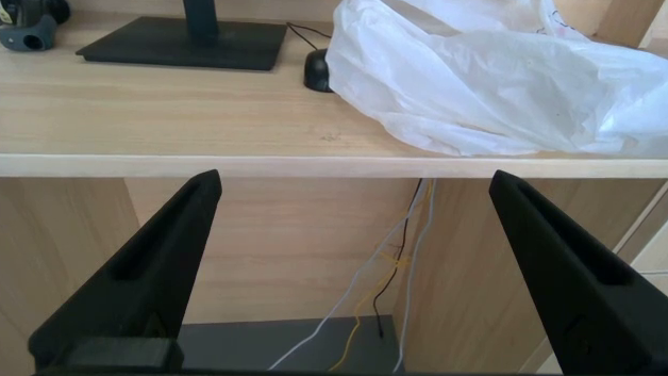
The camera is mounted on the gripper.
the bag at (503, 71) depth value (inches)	9.3
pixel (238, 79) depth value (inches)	15.4
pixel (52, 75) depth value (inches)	14.8
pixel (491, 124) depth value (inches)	10.4
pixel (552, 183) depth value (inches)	18.7
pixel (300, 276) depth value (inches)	40.7
